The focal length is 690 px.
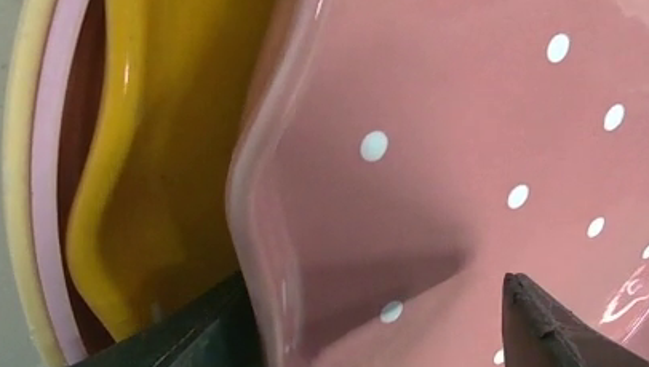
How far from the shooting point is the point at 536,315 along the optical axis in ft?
0.355

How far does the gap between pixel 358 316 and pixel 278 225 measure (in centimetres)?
3.4

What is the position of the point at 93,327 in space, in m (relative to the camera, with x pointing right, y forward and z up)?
(-0.039, 0.124, -0.025)

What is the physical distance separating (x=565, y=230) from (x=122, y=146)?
0.115 meters

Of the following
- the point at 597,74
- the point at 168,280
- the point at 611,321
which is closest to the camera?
the point at 168,280

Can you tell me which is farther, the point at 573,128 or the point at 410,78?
the point at 573,128

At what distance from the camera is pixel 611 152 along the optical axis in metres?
0.168

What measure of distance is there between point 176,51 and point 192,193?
2.6 centimetres

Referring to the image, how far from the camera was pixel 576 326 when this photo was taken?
0.103 meters

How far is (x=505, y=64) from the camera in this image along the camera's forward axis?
13.7cm

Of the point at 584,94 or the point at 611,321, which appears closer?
the point at 584,94

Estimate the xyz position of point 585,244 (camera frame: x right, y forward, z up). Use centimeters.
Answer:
(7.1, 18.0, -1.7)

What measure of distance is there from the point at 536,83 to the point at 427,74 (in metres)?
0.030

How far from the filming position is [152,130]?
0.115 metres

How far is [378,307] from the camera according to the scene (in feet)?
0.488

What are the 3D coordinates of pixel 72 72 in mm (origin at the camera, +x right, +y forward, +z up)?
(-35, 101, 15)

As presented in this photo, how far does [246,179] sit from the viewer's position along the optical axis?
111 mm

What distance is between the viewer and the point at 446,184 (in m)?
0.143

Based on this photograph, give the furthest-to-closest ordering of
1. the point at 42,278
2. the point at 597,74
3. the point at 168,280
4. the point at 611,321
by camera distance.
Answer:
the point at 611,321 > the point at 597,74 > the point at 168,280 > the point at 42,278

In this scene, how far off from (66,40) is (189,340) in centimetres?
4.5

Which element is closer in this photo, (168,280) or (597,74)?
(168,280)

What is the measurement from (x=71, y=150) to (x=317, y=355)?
66 mm

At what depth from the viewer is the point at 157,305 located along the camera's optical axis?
0.128m
